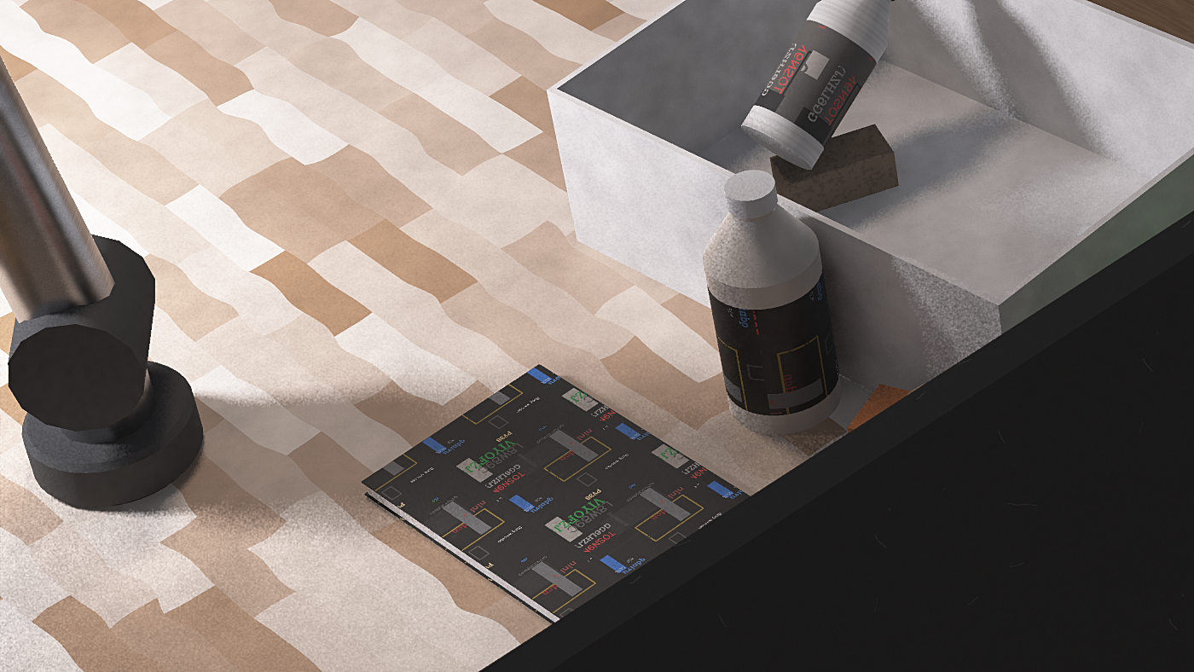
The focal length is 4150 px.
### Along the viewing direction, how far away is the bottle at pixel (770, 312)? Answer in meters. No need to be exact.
2.4 m

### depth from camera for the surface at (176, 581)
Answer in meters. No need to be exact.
2.5 m

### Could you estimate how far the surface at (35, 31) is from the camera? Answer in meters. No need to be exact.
3.0 m

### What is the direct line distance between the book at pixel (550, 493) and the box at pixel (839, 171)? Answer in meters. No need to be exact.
0.3 m

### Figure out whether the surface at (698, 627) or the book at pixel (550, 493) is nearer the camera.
The surface at (698, 627)

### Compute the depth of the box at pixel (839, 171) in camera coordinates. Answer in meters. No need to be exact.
2.6 m

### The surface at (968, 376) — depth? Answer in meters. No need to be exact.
1.7 m

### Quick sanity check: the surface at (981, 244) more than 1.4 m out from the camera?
Yes

